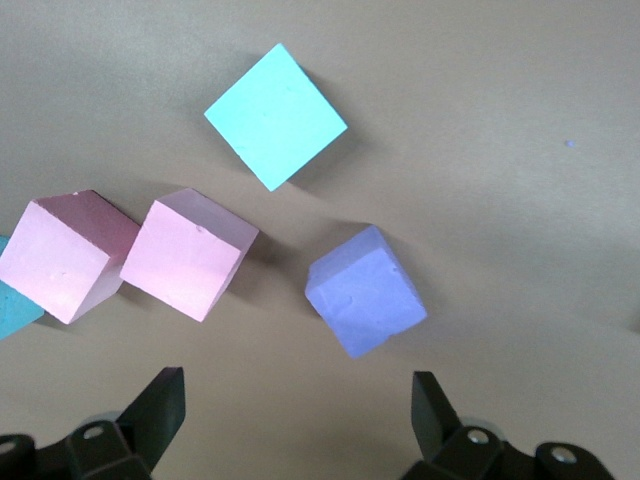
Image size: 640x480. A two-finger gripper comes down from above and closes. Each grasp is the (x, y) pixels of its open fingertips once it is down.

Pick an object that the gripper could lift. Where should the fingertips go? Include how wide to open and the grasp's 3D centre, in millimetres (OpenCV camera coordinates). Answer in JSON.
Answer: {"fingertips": [[317, 316], [412, 257]], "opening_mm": 82, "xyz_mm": [30, 32, 284]}

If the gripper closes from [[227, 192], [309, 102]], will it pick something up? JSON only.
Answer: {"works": false, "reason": "finger_hits_object"}

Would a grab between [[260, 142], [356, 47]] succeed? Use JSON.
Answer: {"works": false, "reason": "finger_hits_object"}

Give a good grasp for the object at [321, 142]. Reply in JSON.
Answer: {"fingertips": [[236, 162], [331, 78]]}

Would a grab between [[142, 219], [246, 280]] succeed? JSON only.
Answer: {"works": true}

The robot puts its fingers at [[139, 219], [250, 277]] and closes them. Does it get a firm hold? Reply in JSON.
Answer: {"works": true}

